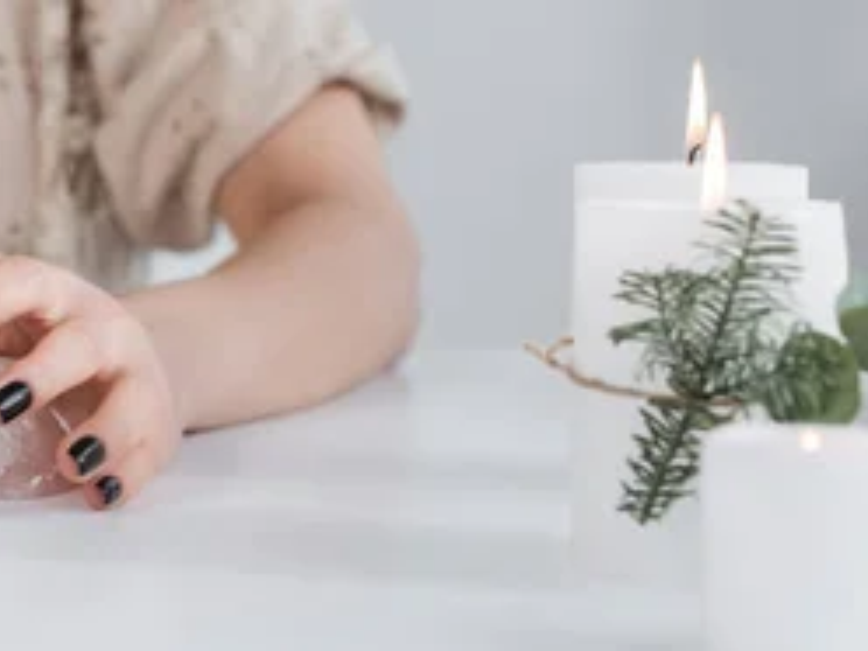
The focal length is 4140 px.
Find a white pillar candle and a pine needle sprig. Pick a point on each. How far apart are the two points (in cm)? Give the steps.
White pillar candle: at (600, 358), depth ≈ 136.7 cm
Pine needle sprig: at (705, 348), depth ≈ 131.3 cm
Difference in the image plane ≈ 2.4 cm
Depth difference = 136.7 - 131.3 = 5.4 cm
Total distance = √(difference in the image plane² + depth difference²) = √(2.4² + 5.4²) = 5.9 cm
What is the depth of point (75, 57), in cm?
222.9
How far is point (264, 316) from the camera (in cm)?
183.3
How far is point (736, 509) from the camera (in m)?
1.213
